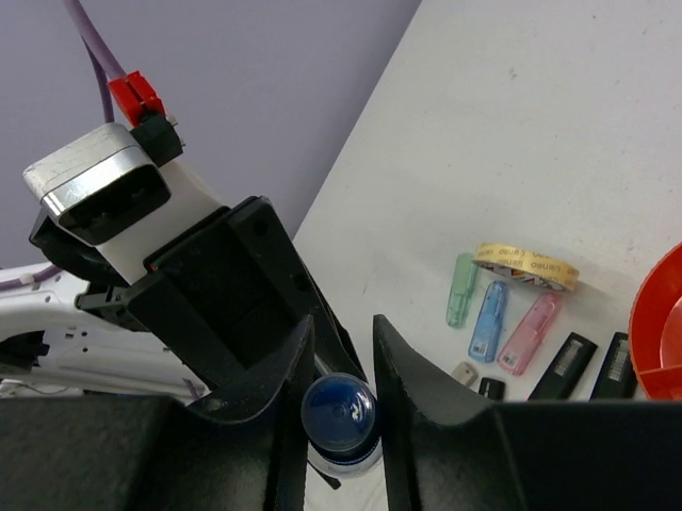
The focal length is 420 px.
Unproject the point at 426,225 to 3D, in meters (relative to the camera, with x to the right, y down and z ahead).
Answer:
(0.102, -0.049, 0.555)

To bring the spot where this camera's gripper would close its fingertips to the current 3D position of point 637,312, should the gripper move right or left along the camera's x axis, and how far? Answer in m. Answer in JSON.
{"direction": "right", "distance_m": 0.178}

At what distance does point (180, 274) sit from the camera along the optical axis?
7.61 inches

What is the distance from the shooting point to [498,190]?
485mm

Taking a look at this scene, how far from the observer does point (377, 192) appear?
0.662m

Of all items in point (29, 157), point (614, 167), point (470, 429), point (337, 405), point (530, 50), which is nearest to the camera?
point (470, 429)

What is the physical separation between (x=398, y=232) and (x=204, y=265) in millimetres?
423

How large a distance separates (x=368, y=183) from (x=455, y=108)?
0.181 m

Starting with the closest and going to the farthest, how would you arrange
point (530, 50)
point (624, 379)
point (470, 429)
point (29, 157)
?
point (470, 429) → point (624, 379) → point (530, 50) → point (29, 157)

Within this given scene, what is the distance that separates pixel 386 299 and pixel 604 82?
0.348 metres

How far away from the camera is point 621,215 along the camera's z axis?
0.373 m

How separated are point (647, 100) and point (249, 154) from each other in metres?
0.603

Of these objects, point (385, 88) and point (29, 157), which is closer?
point (29, 157)

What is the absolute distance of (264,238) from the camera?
197 millimetres

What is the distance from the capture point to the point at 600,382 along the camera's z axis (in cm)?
33.1

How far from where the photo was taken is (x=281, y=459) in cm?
7.4

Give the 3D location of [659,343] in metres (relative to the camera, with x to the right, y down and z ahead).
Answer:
(0.193, 0.051, 0.258)

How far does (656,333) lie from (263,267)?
0.243m

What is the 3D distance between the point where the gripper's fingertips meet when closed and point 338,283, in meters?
0.514

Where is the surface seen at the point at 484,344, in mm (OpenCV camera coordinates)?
(136, 83, 421)

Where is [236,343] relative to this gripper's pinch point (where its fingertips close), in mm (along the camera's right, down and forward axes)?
(-54, 22, 57)

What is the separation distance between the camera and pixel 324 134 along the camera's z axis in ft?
2.693

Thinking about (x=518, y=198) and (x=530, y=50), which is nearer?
(x=518, y=198)

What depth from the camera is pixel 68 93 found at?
0.600 meters

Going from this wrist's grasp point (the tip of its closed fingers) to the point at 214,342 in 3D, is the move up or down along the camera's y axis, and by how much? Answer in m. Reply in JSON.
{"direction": "down", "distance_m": 0.019}

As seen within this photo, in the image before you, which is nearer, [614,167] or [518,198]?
[614,167]

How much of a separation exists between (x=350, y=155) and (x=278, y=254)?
59.5cm
